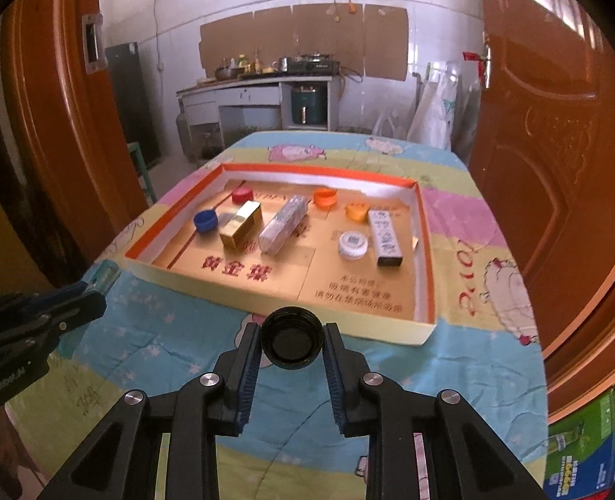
1. How far does the point at (454, 291) lie from the point of view of this shot (millimeters)?
Maybe 220 mm.
2. Under 97 mm from the camera, the point at (210, 422)? Reply YES or NO.
YES
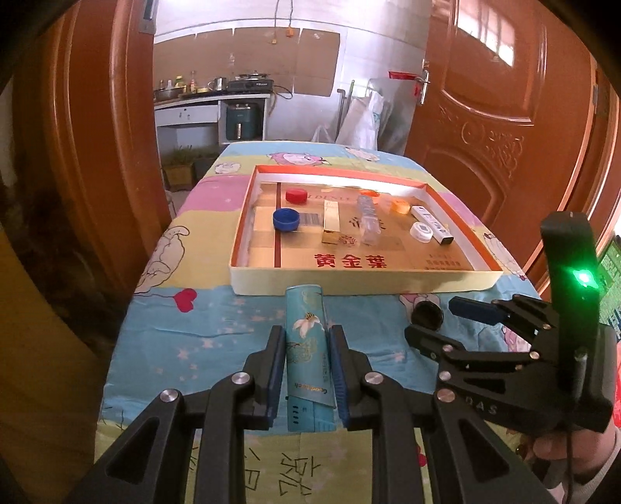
3. How far does the point at (322, 276) lie from the point of view of this shot (millimeters)?
Maybe 188 mm.
4. Under 30 mm from the camera, the point at (257, 424)? Reply YES or NO.
NO
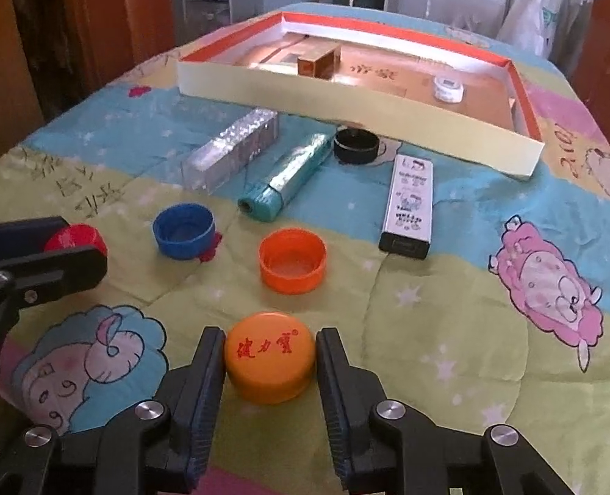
5. How far does the point at (391, 192) lie from the point of view of this shot (millimeters)?
Maybe 200 mm.
6. Under 60 mm from the camera, the point at (570, 373)? Reply YES or NO.
NO
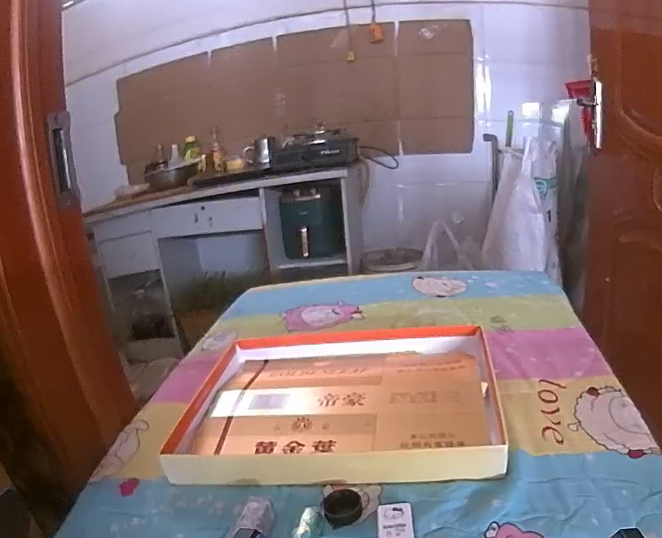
7. How far does the point at (116, 174) lie from the point of view of this shot (millimeters)?
Maybe 2590 mm.
8. Under 600 mm from the camera, the point at (273, 536)? Reply YES or NO.
YES
